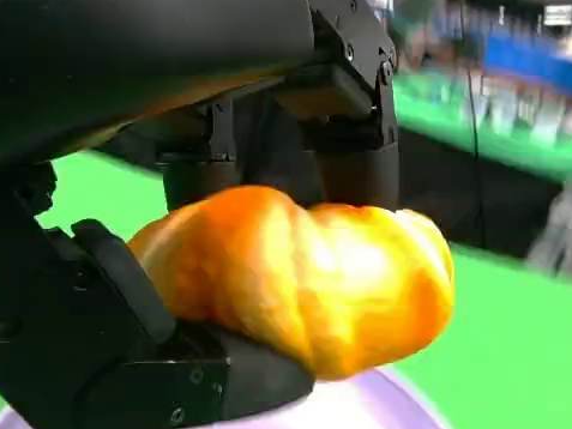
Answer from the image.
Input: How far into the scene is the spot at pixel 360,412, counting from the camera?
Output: 0.253 m.
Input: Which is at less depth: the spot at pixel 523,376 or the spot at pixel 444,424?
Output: The spot at pixel 444,424.
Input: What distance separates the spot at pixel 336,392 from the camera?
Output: 0.263 m.
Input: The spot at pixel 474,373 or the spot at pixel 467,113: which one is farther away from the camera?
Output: The spot at pixel 467,113.
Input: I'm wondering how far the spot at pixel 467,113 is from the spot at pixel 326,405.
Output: 0.888 m.
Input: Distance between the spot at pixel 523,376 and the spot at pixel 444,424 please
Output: 0.127 m.
